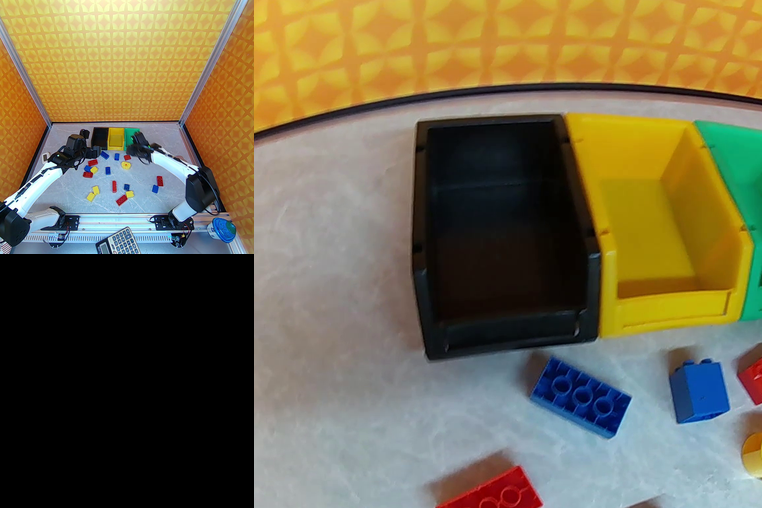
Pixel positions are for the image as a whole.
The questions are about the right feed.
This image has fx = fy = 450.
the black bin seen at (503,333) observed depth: 0.298 m
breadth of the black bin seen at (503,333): 0.119 m
